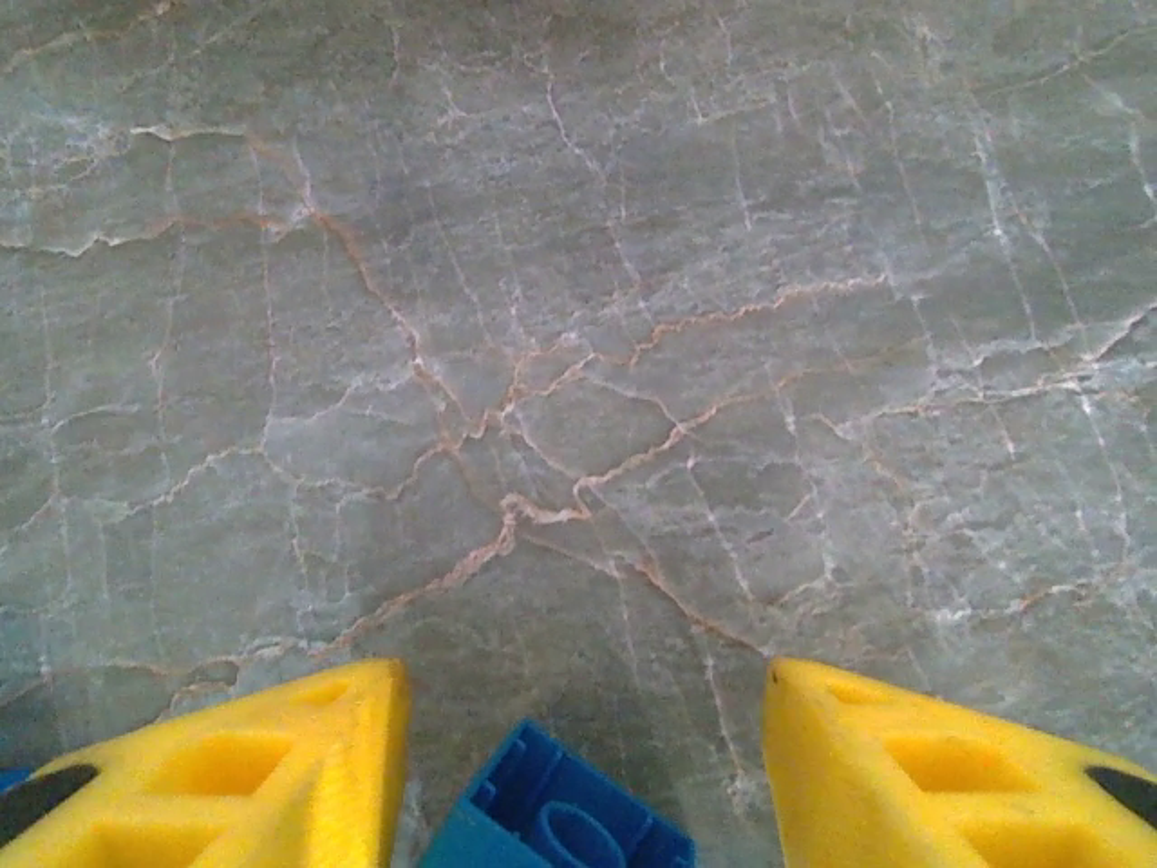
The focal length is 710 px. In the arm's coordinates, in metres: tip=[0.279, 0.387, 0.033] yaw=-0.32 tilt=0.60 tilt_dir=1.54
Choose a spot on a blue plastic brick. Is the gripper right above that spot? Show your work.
Blue plastic brick: at (584, 809)
Where the gripper would land: (608, 668)
Gap right in the image ≈ 0.001 m
Gap up in the image ≈ -0.010 m
Image right, in the arm's axes = (cos(yaw), sin(yaw)) = (cos(-0.32), sin(-0.32)) = (0.949, -0.315)
Image up, in the arm's axes = (-sin(yaw), cos(yaw)) = (0.315, 0.949)
Move = gap right × image right + gap up × image up = 0.001 × (0.949, -0.315) + (-0.010) × (0.315, 0.949) = (-0.002, -0.010) m
Goal = tip + move = (0.279, 0.387) + (-0.002, -0.010) = (0.277, 0.377) m
Distance to move = √((-0.002)² + (-0.010)²) = 0.010 m
Lined up (within 0.02 m)? 0.010 < 0.02, so yes
